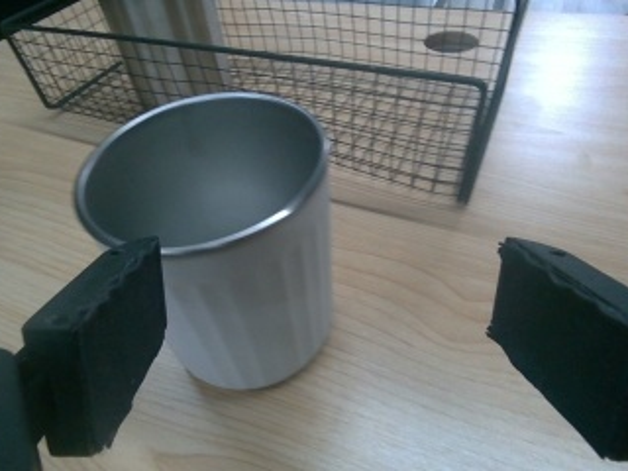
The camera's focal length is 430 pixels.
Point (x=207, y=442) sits 17.7 centimetres from the camera.
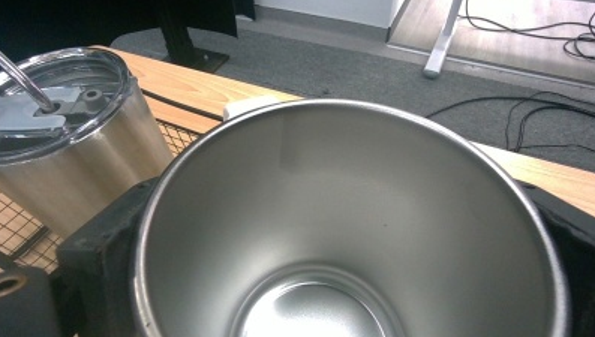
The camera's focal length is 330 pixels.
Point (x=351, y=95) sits 140.3 centimetres from the camera.
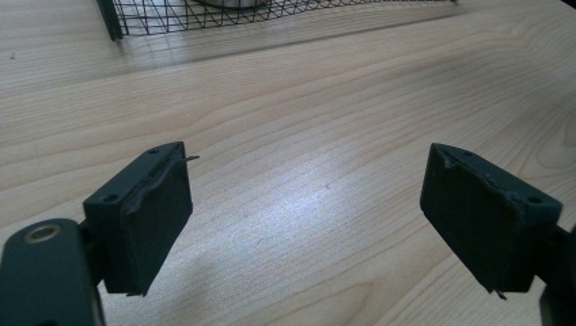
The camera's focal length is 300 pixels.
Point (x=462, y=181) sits 8.6 centimetres from the camera.
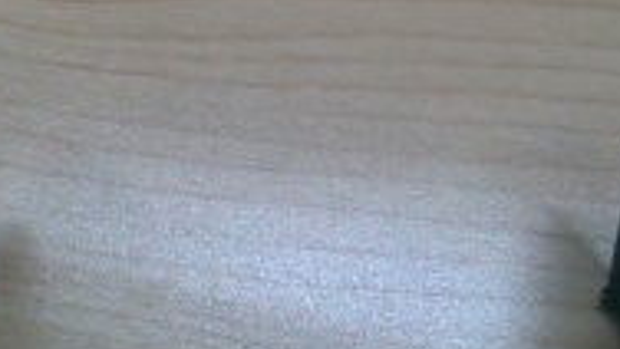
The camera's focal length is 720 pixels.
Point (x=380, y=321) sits 10.0 centimetres from the camera.
